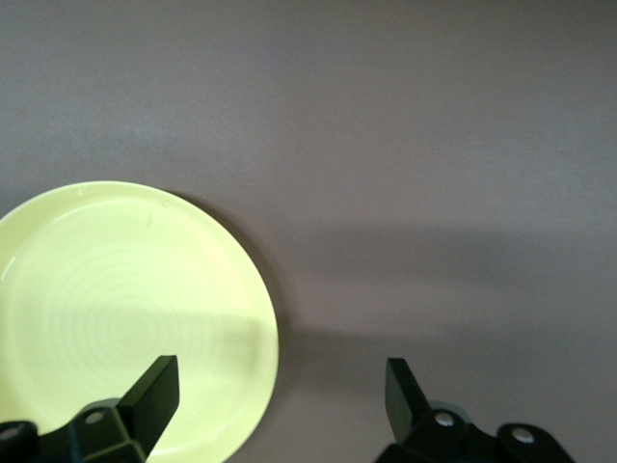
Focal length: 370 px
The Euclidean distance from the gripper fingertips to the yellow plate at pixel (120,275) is 11.9cm.
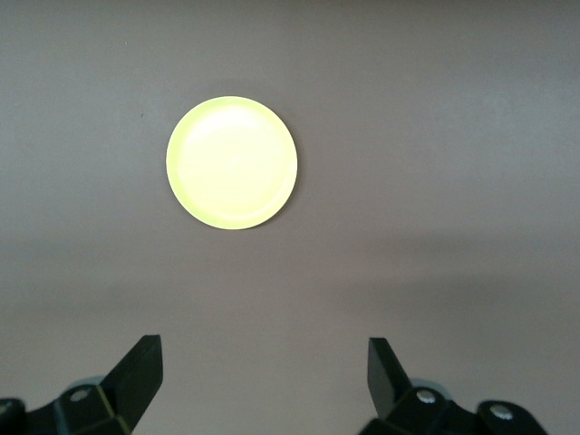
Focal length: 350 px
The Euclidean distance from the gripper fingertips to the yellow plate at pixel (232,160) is 37.4cm.
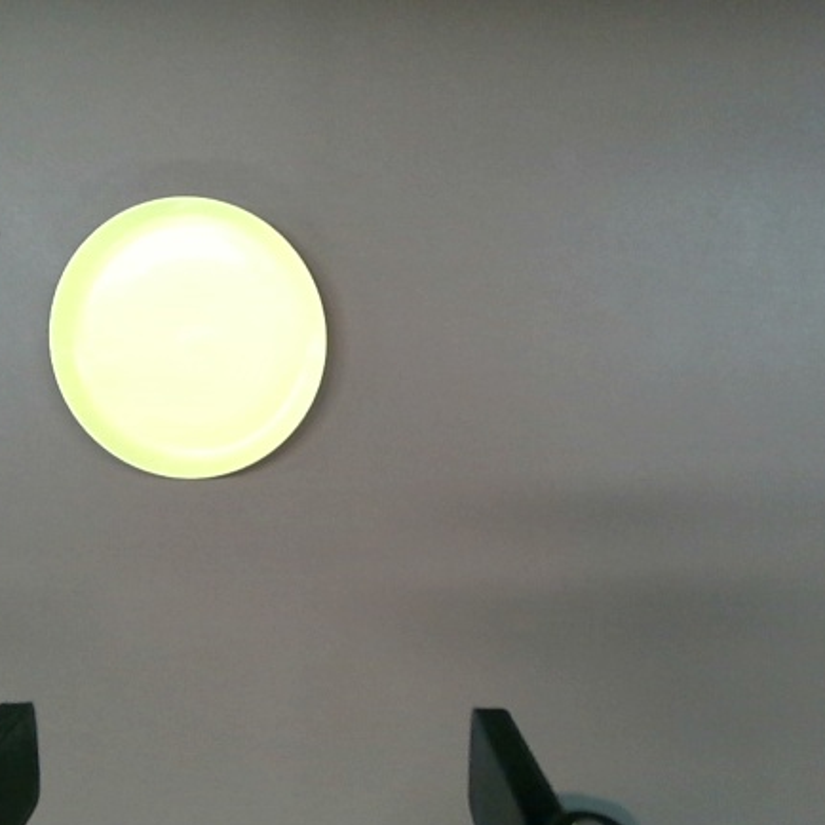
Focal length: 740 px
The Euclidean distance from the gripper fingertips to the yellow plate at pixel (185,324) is 37.3cm.
